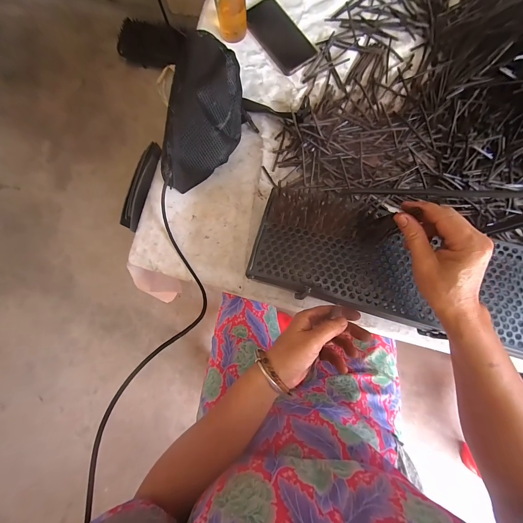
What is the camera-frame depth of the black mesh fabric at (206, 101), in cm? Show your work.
Edge pixels: (206, 31), (184, 193)
Real size across the line of sight ~ 27.5 cm
Size in pixels = sqrt((206 - 184)**2 + (193 - 31)**2) = 163 px
Focal length ~ 240 px
Distance = focal length * real size / size in pixels = 240 * 27.5 / 163 = 40.5 cm
